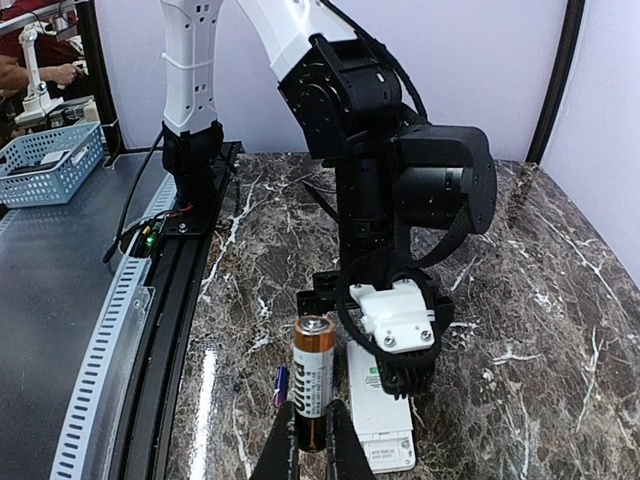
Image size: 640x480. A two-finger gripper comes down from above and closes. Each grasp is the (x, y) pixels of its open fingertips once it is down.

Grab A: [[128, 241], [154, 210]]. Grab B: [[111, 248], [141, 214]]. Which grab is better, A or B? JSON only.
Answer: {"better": "B", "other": "slips"}

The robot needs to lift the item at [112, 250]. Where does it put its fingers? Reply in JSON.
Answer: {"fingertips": [[106, 233], [139, 236]]}

